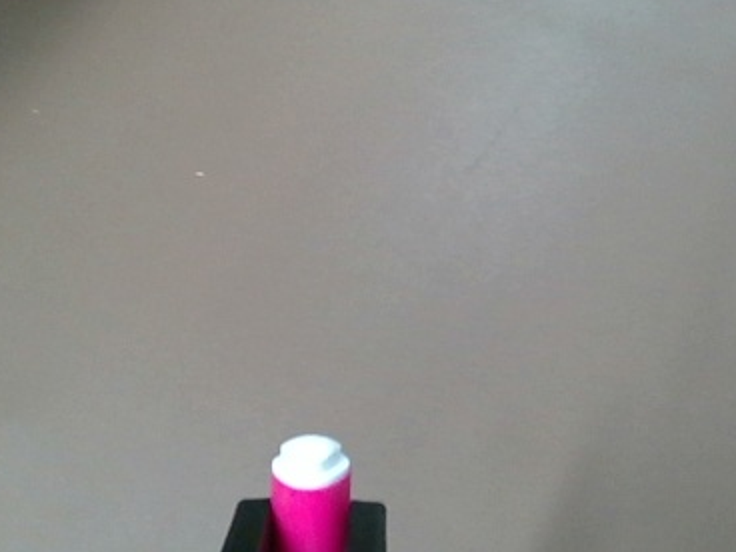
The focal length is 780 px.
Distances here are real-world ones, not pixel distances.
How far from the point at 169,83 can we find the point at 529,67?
24.5 centimetres

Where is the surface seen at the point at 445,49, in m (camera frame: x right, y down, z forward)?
(0.053, -0.155, 0.528)

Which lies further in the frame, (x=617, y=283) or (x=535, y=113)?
(x=535, y=113)

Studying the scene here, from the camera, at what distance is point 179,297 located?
0.46 m

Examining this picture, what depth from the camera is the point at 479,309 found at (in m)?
0.44

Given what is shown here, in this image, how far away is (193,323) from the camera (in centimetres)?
44.8

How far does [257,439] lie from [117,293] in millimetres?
126

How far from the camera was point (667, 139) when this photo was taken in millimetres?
486

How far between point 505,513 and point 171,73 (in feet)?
1.18

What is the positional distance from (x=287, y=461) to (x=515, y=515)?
274mm

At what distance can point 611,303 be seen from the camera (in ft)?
1.44

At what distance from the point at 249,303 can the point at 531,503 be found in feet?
0.63

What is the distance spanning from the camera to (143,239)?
475 millimetres

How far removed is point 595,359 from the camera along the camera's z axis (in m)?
0.43

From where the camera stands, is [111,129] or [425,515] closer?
[425,515]

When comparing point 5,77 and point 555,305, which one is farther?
point 5,77

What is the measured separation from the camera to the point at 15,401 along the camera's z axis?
433 millimetres

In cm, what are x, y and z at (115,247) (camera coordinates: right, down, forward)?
(-15.5, -1.8, 47.4)

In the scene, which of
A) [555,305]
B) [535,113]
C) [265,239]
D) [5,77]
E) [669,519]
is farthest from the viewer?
[5,77]

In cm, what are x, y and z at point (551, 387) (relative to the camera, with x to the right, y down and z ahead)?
(9.9, 6.0, 42.0)

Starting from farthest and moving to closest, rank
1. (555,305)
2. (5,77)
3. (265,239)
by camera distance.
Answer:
1. (5,77)
2. (265,239)
3. (555,305)

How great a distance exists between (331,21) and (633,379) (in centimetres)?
31.7

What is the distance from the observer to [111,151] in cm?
50.6
